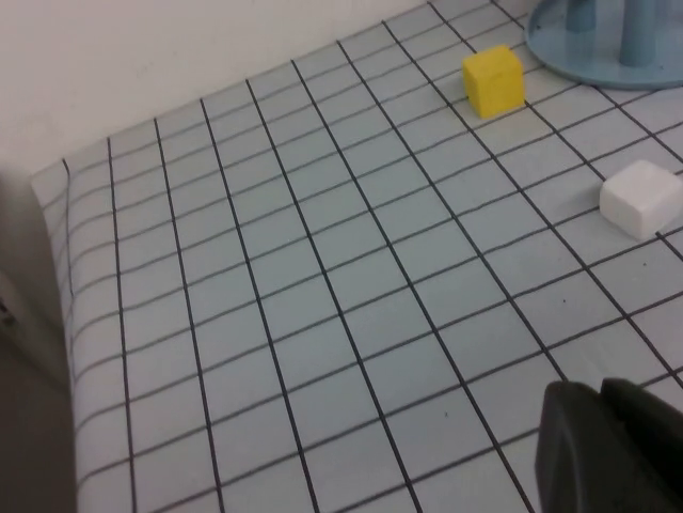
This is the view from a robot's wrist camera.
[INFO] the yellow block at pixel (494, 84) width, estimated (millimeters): 43
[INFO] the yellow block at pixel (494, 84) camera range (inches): 19.4
